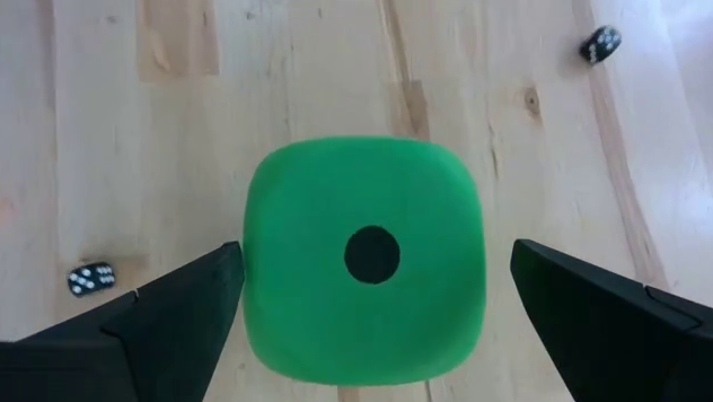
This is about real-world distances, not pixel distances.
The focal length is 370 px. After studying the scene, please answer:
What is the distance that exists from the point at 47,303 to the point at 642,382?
0.775 feet

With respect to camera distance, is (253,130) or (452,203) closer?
(452,203)

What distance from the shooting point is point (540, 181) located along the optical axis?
202mm

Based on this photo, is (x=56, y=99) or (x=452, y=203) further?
(x=56, y=99)

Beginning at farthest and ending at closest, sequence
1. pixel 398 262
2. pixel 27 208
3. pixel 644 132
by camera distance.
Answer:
pixel 644 132
pixel 27 208
pixel 398 262

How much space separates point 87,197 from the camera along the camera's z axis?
18.9 cm

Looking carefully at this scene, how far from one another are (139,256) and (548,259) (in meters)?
0.185

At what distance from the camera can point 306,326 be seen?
10.9 cm

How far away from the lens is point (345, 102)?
0.664ft

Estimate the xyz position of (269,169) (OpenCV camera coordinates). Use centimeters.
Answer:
(-2.8, -1.0, 11.9)

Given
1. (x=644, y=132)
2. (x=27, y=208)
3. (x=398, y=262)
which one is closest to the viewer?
(x=398, y=262)

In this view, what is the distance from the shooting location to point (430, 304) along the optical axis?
112mm

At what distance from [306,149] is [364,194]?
0.024 metres

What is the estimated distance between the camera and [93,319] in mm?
63

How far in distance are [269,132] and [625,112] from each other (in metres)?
0.202

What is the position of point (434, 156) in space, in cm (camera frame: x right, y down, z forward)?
(2.5, -1.4, 11.8)

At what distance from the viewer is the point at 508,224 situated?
0.198 m

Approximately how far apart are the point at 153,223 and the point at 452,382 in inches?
6.80

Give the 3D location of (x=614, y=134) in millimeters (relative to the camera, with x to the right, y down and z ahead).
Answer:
(146, -37, 207)

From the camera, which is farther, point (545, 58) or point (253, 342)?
point (545, 58)

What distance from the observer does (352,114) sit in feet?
0.662

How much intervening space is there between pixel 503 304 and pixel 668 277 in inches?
3.64

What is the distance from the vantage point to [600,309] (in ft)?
0.247
